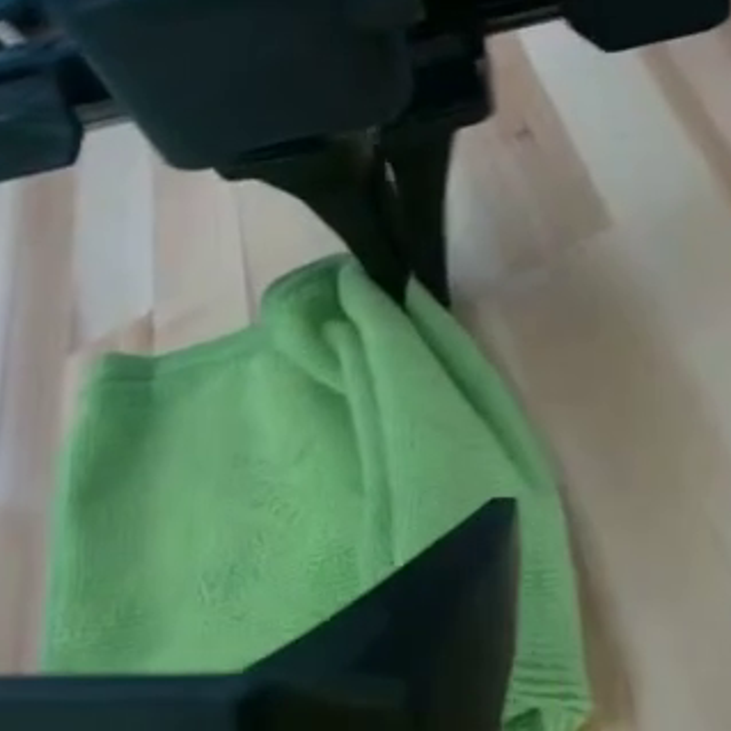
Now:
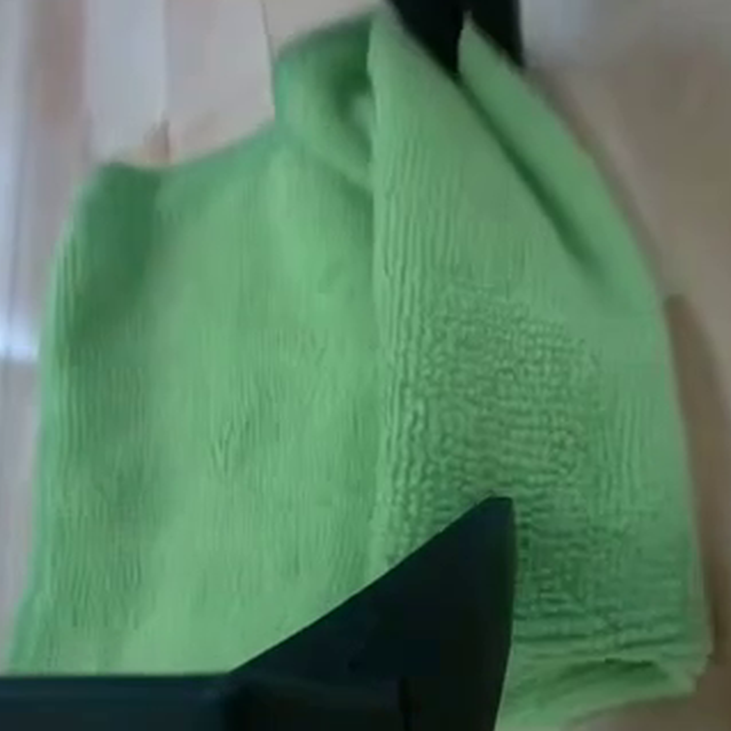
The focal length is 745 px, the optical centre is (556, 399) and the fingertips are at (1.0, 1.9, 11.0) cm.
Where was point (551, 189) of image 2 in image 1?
[481, 400]
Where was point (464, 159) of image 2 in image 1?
[423, 371]
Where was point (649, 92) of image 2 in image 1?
[538, 335]
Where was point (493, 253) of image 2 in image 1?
[454, 440]
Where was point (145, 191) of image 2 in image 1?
[143, 374]
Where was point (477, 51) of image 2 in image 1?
[420, 298]
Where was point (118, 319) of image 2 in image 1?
[119, 479]
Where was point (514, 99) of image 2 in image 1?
[449, 334]
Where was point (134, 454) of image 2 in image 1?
[130, 592]
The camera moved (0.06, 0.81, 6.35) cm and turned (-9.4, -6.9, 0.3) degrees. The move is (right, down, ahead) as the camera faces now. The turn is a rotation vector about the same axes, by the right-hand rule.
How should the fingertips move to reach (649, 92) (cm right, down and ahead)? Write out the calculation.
In image 1: (538, 335)
Lens distortion: small
With the camera's turn undone = (538, 335) rotated by (9.4, 6.9, -0.3) degrees = (628, 208)
Shift in y = 208 - 92 = 116 px
Pixels from centre = 208 - 399 = -191 px
Depth = (focal length * move down - pixels from centre * move ahead) / shift = (745 * 0.81 - (-191) * 6.35) / 116 = (603.45 - (-1212.85)) / 116 = 1816.3 / 116 = 15.7 cm
Right of the camera = (x - centre x) * depth / focal length = (649 - 556) * 15.7 / 745 = 2.0 cm
Down from the camera = (y - centre y) * depth / focal length = (92 - 399) * 15.7 / 745 = -6.5 cm
Offset = (right, down, depth) - fingertips = (2.0, -6.5, 15.7) - (1.0, 1.9, 11.0) = (1.0, -8.4, 4.7) cm
If I closed now, would that point be between the fingertips? no
